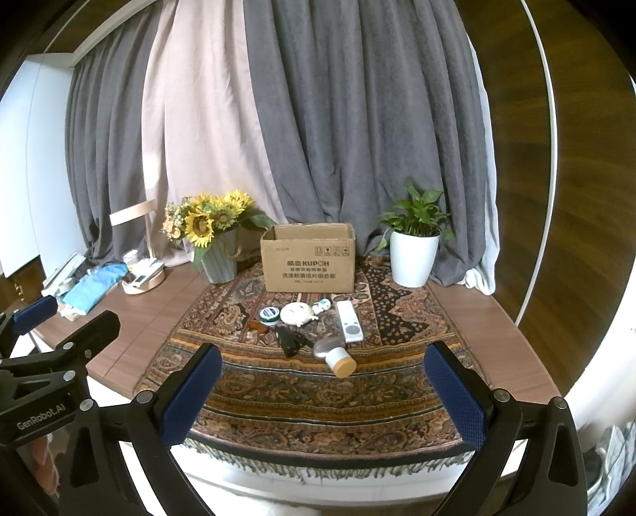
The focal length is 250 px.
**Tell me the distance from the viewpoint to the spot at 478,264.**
Close to 61.5cm.

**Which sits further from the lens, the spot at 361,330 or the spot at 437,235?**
It's the spot at 437,235.

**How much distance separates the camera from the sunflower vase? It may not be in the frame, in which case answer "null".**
About 63.4cm from the camera.

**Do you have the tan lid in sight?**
Yes.

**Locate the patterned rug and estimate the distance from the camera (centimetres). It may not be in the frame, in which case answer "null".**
318,389, 36.2cm

